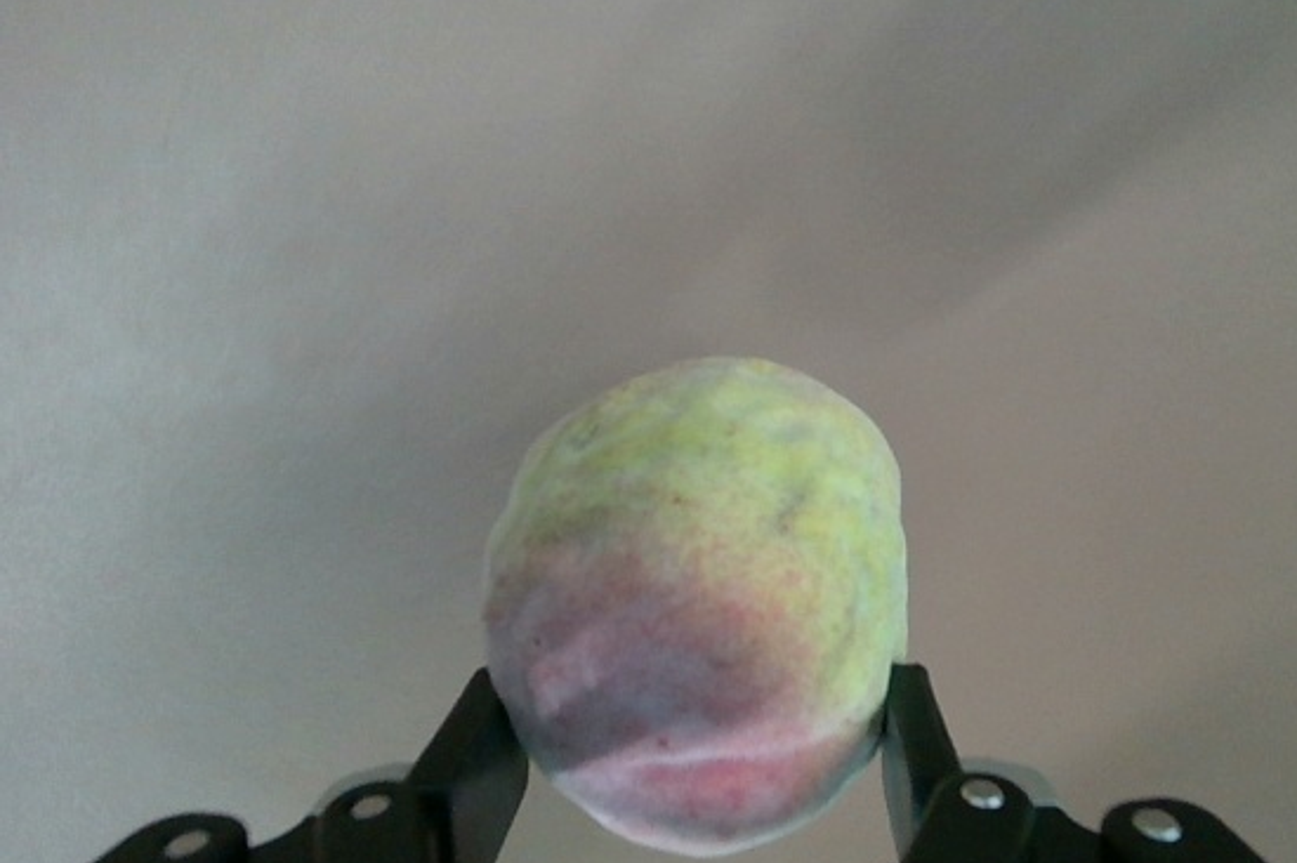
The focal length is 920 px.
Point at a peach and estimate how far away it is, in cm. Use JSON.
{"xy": [694, 614], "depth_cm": 12.3}
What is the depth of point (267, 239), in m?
0.241
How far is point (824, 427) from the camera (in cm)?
14.6
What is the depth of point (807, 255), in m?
0.263
